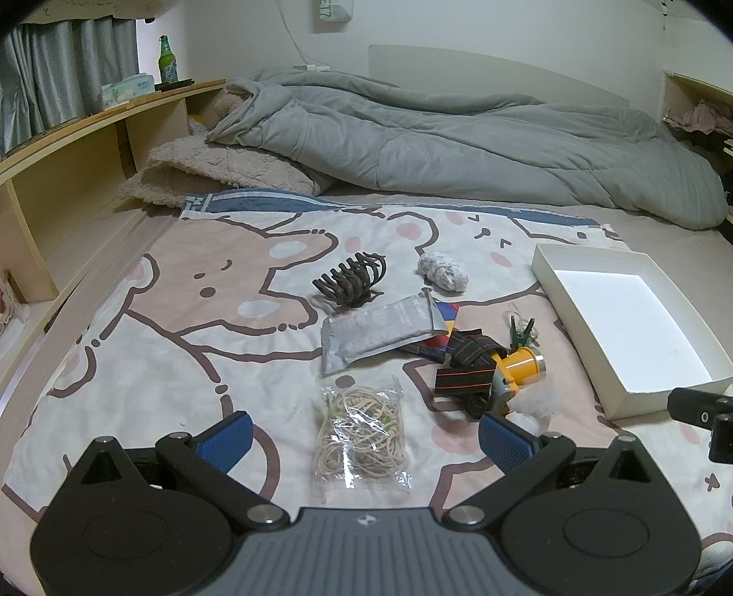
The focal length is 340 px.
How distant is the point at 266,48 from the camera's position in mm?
1004

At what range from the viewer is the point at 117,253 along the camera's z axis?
0.612 meters

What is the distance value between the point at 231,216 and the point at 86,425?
50.5 cm

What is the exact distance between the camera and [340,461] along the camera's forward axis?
0.294 meters

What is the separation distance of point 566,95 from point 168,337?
1457 millimetres

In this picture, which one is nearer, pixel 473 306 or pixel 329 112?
pixel 473 306

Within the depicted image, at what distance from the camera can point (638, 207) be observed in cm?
67.9

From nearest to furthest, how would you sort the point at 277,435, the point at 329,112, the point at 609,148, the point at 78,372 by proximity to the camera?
the point at 277,435, the point at 78,372, the point at 329,112, the point at 609,148

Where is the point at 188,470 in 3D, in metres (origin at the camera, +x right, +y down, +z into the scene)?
(-0.043, 0.033, 0.070)

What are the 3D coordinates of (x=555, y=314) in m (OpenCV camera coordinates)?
(0.274, -0.030, 0.443)

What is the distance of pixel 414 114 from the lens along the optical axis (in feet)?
2.539

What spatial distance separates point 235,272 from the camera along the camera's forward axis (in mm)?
508

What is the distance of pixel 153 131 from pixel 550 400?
1.274 m

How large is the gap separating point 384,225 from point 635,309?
0.484 metres

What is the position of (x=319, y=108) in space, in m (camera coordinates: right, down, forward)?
(-0.113, -0.540, 0.681)

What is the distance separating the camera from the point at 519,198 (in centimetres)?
73.7

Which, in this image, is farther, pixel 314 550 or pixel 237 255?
pixel 237 255

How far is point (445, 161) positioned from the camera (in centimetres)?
74.3

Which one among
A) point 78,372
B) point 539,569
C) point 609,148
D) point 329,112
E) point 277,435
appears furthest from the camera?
point 609,148

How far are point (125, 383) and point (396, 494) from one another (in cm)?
34.3

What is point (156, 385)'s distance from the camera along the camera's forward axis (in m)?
0.349

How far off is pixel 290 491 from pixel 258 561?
248 millimetres

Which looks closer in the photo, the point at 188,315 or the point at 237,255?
the point at 188,315
